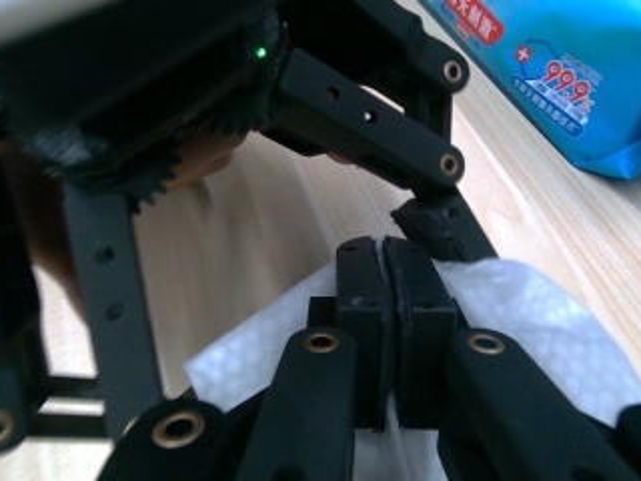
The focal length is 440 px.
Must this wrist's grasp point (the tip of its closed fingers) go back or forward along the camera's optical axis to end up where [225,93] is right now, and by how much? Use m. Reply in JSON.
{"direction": "back", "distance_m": 0.027}

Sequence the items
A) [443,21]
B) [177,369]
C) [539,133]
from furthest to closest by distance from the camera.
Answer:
[443,21], [539,133], [177,369]

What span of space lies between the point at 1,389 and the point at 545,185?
185mm

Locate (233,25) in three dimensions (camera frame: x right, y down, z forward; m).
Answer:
(-0.015, -0.038, 0.077)

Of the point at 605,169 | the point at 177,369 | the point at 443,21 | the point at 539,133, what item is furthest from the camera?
the point at 443,21

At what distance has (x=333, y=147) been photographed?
0.096 metres

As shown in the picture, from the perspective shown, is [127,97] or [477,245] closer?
[127,97]

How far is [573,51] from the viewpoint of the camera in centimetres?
16.2

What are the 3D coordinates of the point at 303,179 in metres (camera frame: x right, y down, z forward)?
(-0.007, -0.025, 0.177)

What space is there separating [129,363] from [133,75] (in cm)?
5.0

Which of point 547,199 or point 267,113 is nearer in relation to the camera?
point 267,113

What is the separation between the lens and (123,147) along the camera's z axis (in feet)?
0.247

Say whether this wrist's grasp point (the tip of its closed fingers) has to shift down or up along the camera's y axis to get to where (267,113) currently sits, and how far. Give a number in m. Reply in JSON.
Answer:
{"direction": "up", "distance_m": 0.032}

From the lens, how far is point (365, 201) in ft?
0.563

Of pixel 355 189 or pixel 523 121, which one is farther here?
pixel 523 121

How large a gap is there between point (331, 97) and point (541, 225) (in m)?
0.117

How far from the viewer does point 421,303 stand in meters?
0.070

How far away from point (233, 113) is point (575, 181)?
0.501ft

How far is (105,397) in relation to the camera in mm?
79

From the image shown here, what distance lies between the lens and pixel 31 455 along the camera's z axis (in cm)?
12.4

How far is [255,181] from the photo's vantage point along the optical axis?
0.579 feet

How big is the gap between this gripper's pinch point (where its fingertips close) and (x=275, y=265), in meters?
0.053

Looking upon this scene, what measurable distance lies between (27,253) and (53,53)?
3.8cm

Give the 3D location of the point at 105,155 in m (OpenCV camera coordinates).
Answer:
(-0.036, -0.014, 0.074)

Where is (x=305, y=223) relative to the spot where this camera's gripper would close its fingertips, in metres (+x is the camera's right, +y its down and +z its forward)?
(-0.018, -0.013, 0.054)

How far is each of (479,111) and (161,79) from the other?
0.163 meters

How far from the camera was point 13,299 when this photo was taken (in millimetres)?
76
